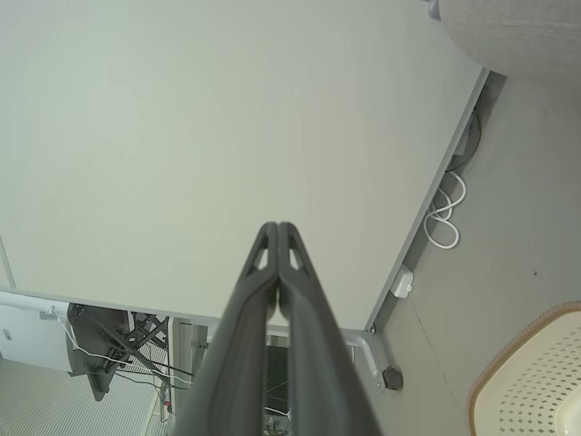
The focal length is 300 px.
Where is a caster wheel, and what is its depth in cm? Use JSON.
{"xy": [392, 374], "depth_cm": 88.1}
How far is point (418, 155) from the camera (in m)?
0.714
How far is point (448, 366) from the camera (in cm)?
69.9
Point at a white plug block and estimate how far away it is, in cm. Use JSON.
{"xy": [402, 282], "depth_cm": 91.7}
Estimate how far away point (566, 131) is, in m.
0.492
